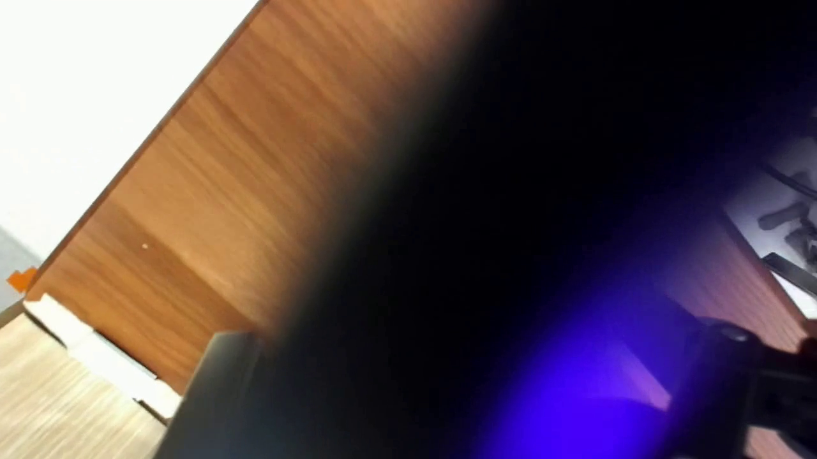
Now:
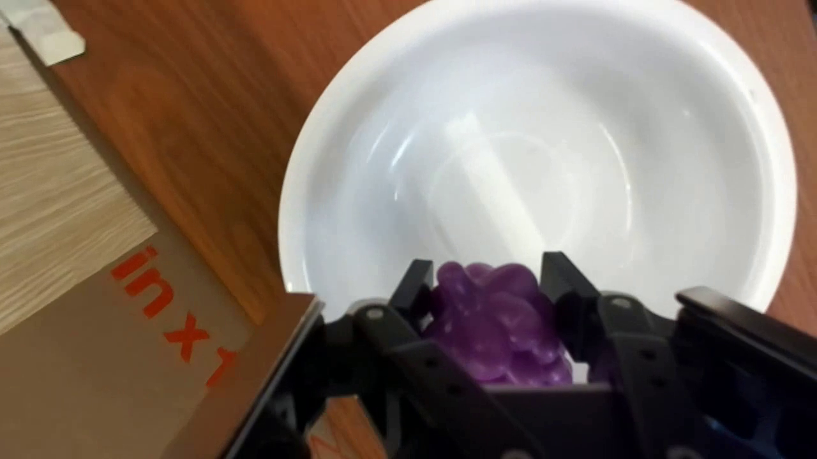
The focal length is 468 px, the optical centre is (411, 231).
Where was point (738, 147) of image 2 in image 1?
out of view
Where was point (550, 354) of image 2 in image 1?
out of view
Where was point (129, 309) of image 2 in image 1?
out of view
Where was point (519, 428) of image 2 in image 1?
on the gripper
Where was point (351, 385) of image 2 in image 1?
on the gripper
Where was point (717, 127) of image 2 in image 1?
out of view
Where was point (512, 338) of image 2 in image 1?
out of view
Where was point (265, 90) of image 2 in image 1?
hidden
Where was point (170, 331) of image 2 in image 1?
out of view
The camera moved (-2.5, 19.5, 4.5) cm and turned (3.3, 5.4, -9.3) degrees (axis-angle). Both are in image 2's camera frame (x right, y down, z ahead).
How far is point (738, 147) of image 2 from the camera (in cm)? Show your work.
In image 1: out of view, so can't triangulate
Depth ≈ 18.5 cm
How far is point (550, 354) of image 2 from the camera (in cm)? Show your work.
In image 1: out of view, so can't triangulate
Depth ≈ 14.5 cm
